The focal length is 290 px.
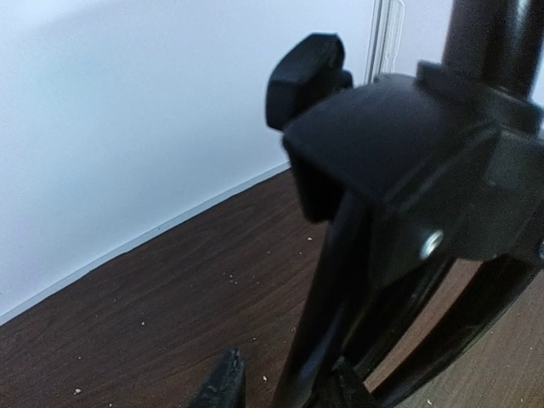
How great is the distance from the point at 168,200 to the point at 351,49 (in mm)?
486

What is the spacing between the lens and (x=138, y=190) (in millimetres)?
417

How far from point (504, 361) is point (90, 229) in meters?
0.662

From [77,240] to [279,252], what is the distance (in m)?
0.329

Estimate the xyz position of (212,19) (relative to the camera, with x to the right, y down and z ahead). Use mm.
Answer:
(-95, -276, 338)

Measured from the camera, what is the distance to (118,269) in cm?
40.1

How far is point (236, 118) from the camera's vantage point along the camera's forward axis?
0.468m

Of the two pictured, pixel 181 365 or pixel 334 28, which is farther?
pixel 334 28

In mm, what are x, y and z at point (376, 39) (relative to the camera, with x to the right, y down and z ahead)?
(225, -397, 550)

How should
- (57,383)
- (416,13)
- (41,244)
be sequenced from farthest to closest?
(416,13)
(41,244)
(57,383)

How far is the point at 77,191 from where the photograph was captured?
0.347 metres

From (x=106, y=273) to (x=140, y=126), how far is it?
0.776 feet

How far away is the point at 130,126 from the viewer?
0.354 metres

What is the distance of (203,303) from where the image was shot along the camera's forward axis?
0.370 m

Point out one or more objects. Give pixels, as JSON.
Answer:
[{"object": "leg", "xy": [319, 314]}]

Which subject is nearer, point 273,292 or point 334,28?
point 273,292

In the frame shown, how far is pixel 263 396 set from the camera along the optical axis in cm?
28.3

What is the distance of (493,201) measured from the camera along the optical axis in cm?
3.5
